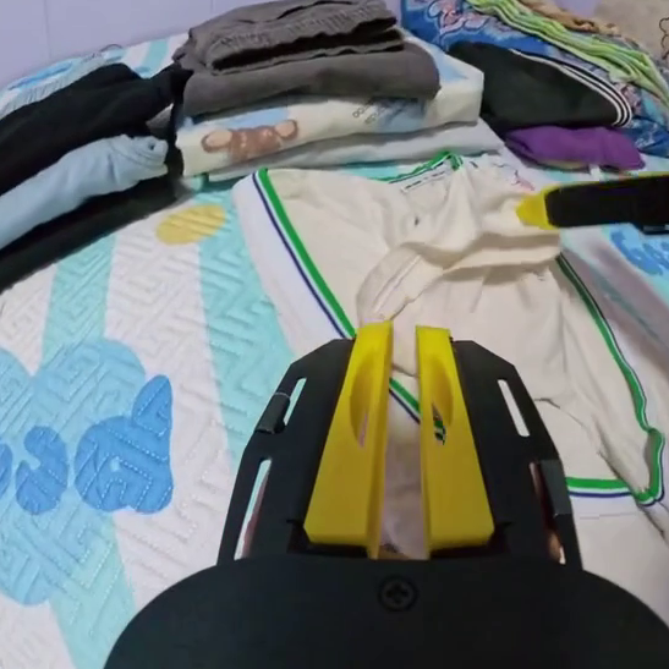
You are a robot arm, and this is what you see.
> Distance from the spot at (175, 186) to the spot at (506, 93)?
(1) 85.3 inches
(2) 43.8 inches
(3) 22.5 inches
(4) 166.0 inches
3
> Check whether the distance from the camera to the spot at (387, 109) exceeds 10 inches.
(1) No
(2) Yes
2
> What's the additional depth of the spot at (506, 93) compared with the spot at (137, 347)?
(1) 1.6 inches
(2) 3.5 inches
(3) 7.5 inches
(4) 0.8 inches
3
